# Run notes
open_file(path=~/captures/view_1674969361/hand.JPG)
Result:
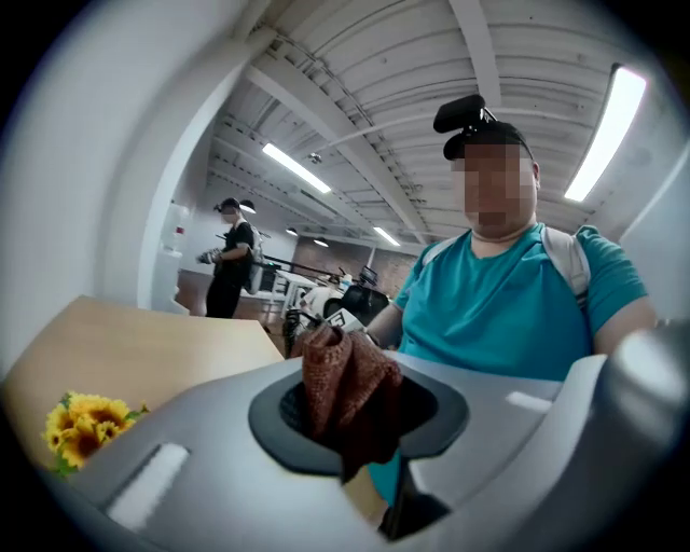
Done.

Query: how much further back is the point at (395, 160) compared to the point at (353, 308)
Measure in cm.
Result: 94
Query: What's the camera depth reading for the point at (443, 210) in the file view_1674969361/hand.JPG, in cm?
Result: 281
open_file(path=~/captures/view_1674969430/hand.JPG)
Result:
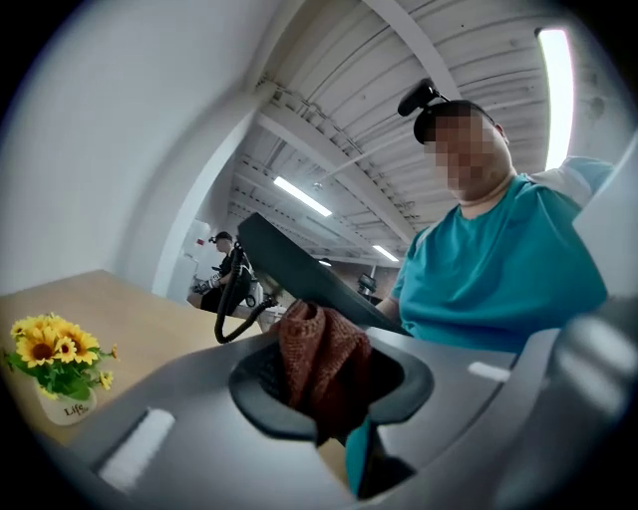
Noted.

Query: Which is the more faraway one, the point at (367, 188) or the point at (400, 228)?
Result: point at (400, 228)
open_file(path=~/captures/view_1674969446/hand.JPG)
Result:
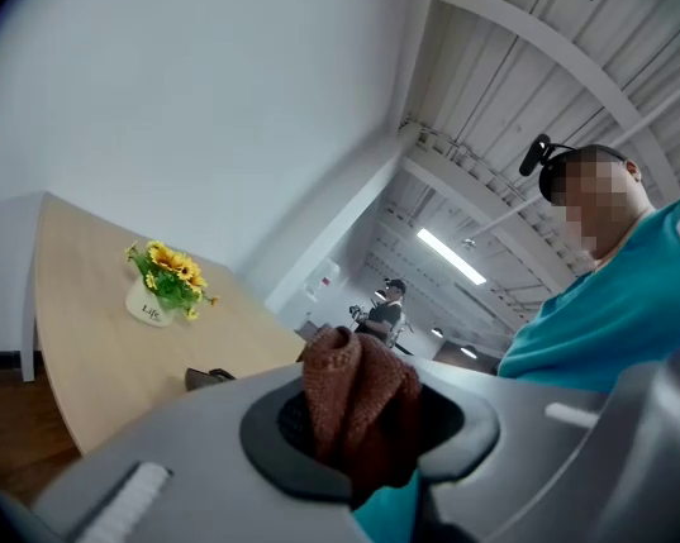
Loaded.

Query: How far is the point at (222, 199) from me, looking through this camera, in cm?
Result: 80
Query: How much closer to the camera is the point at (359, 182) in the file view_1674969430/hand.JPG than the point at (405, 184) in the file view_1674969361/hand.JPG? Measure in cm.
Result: 41
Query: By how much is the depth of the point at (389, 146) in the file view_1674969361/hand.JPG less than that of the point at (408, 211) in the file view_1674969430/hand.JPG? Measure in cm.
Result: 92
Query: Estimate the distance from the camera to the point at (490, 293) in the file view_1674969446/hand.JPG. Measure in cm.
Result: 312
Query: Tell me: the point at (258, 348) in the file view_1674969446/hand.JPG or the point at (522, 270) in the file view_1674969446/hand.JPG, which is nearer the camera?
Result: point at (258, 348) in the file view_1674969446/hand.JPG
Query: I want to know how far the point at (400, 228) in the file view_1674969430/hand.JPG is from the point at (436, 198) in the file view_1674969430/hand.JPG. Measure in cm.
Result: 92
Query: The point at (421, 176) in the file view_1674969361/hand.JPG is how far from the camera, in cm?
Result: 216
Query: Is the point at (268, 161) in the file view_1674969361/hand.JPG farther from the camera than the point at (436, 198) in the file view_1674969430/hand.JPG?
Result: Yes.
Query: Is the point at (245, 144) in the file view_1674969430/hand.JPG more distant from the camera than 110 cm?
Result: Yes.
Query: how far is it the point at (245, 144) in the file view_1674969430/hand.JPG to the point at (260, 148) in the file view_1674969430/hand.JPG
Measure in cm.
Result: 31
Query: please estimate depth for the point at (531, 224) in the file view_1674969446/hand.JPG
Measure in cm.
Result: 150
